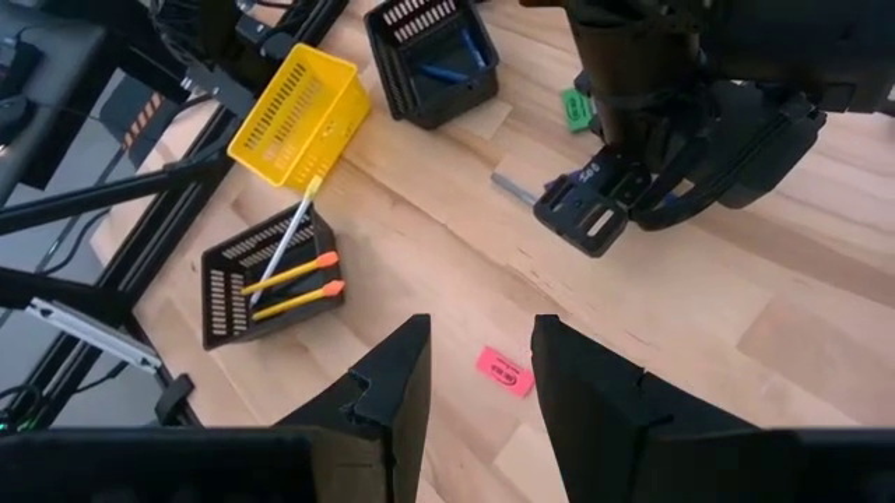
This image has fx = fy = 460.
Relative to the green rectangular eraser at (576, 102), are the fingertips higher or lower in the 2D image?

The fingertips are lower in the 2D image.

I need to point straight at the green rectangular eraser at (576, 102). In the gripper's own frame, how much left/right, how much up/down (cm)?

It's 11.1 centimetres to the right and 4.0 centimetres up.

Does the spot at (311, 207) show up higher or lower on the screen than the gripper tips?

The spot at (311, 207) is higher in the photo.

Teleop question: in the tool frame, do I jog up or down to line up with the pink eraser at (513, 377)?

In the gripper frame, the vertical direction toward the pink eraser at (513, 377) is down.

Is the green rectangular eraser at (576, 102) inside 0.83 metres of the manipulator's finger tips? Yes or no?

Yes

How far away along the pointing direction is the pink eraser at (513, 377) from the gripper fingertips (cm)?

Approx. 21.4 centimetres.

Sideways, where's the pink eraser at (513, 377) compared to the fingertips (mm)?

Should be 46 millimetres to the right.

